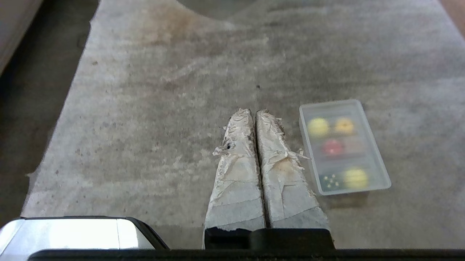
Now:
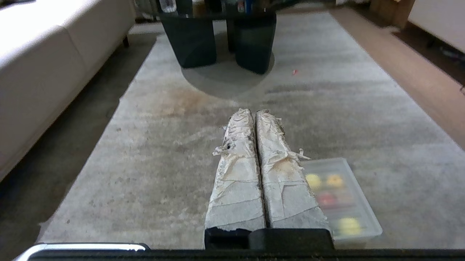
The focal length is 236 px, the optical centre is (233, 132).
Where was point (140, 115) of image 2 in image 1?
[118, 43]
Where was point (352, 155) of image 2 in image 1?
[366, 93]
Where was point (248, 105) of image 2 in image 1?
[247, 28]
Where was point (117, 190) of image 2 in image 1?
[103, 137]
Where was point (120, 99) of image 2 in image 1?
[91, 22]
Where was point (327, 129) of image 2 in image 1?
[340, 60]
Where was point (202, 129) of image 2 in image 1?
[192, 61]
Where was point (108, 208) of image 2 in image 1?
[96, 157]
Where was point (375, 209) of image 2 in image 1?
[384, 155]
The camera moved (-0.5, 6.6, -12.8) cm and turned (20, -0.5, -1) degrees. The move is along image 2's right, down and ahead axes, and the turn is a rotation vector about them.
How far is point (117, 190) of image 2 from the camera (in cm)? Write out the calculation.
Match in image 1: (103, 137)
Lens distortion: small
With the camera's turn undone = (103, 137) rotated by (-20, 0.5, 1) degrees = (96, 221)
Disparity in y = 221 - 190 = 31 px
Pixels from centre = 221 - 132 = 89 px
Depth = (focal length · move down - pixels from centre · move ahead) / disparity = (236 · 6.6 - 89 · (-12.8)) / 31 = (1557.6 - (-1139.2)) / 31 = 2696.8 / 31 = 87.0 cm
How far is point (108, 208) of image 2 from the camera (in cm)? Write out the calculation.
Match in image 1: (96, 157)
Lens distortion: small
With the camera's turn undone = (96, 157) rotated by (-20, 0.5, 1) degrees = (83, 244)
Disparity in y = 244 - 208 = 36 px
Pixels from centre = 244 - 132 = 112 px
Depth = (focal length · move down - pixels from centre · move ahead) / disparity = (236 · 6.6 - 112 · (-12.8)) / 36 = (1557.6 - (-1433.6)) / 36 = 2991.2 / 36 = 83.1 cm
